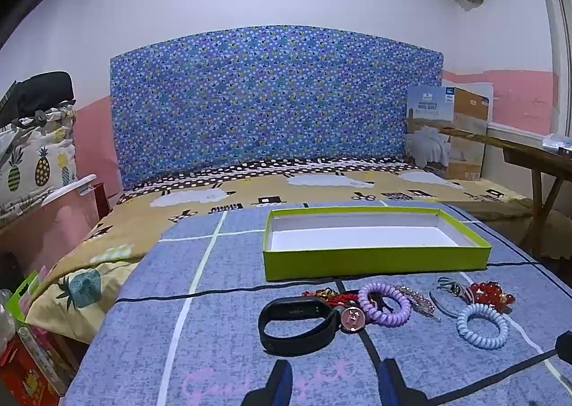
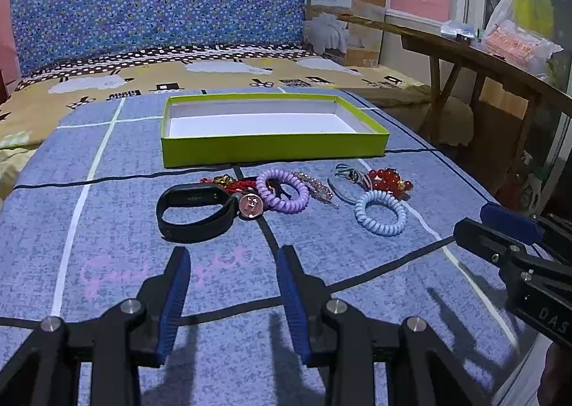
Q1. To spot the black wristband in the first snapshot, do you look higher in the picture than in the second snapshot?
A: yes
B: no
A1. B

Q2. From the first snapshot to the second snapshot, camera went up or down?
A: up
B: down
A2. B

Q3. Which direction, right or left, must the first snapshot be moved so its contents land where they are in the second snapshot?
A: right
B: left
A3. B

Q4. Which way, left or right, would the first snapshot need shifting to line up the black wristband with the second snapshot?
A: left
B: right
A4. A

